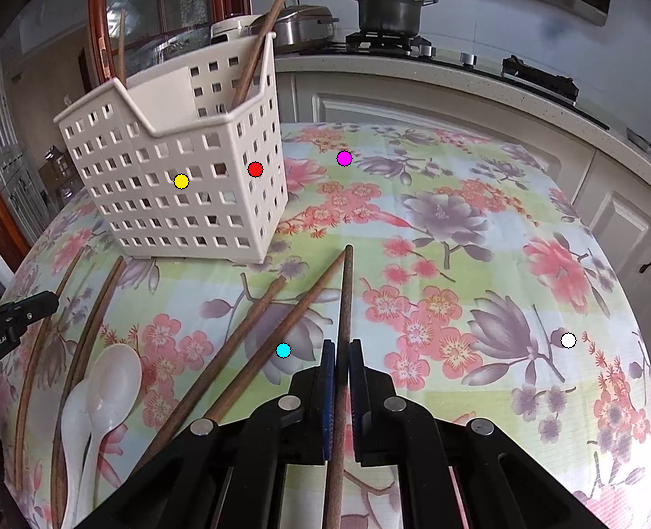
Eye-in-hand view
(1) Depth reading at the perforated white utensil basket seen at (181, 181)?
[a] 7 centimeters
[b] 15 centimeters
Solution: b
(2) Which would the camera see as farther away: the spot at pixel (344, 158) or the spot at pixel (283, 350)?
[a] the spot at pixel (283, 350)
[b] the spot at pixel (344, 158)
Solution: b
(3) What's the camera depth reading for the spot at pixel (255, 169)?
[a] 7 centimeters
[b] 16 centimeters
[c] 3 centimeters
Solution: b
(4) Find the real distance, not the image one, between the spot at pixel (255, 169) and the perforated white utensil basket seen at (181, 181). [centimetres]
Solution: 5 centimeters
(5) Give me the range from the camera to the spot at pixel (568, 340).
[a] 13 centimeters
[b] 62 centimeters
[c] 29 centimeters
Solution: a
